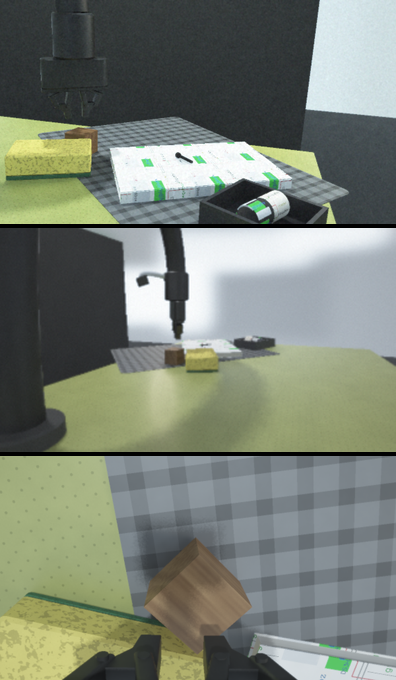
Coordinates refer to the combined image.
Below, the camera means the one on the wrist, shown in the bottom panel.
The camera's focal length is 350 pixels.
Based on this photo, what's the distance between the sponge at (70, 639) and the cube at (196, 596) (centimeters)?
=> about 7.0 centimetres
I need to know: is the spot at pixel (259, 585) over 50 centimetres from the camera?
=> no
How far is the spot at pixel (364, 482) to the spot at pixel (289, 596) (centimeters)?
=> about 7.8 centimetres
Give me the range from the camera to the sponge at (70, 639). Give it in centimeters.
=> about 17.7 centimetres
